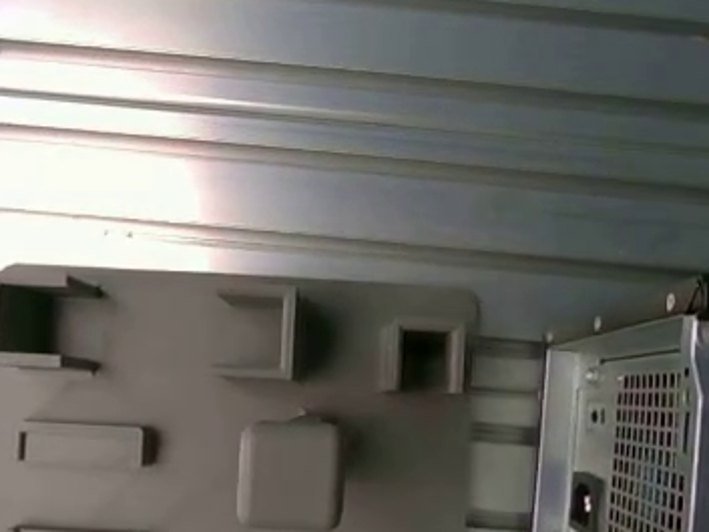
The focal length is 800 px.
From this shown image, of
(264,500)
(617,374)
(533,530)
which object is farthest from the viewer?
(533,530)

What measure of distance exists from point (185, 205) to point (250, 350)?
75 mm

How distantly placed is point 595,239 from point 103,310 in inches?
9.03

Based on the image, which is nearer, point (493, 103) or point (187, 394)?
point (187, 394)

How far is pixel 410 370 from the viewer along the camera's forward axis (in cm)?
35.0

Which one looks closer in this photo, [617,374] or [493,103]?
[617,374]

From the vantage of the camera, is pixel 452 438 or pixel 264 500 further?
pixel 452 438

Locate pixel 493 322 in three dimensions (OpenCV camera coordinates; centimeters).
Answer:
(6.4, 2.6, 36.7)

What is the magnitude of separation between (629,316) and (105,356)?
0.230m

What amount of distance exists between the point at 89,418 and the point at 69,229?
89 millimetres

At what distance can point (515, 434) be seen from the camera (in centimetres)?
35.9

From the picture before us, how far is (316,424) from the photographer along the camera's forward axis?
22.2 cm

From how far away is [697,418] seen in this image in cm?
19.0

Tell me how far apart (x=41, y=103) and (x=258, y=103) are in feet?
0.335

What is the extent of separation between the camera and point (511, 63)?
15.23 inches

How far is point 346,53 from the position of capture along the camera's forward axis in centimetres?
38.9

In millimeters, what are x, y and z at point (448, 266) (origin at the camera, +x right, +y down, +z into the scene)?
(44, 1, 372)

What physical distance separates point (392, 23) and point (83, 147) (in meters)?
0.157

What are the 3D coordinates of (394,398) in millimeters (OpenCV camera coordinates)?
(18, 60, 356)

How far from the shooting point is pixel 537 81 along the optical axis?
385 mm

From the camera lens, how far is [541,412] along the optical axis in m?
0.356

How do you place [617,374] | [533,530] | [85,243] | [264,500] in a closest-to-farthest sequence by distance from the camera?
1. [264,500]
2. [617,374]
3. [533,530]
4. [85,243]

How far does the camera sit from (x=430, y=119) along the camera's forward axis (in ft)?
1.258
